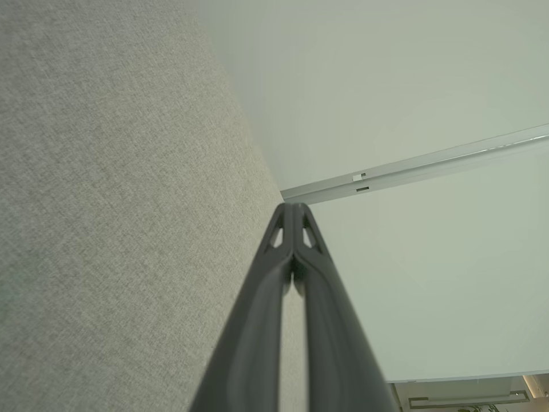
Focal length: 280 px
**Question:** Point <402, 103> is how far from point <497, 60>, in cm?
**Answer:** 19.9 centimeters

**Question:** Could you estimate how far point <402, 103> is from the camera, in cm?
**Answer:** 62.7 centimeters

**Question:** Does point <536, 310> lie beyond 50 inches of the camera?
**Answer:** no

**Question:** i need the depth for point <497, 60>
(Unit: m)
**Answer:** 0.539 meters

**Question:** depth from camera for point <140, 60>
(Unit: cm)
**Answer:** 21.2 centimeters

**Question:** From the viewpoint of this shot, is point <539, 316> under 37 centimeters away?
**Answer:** no

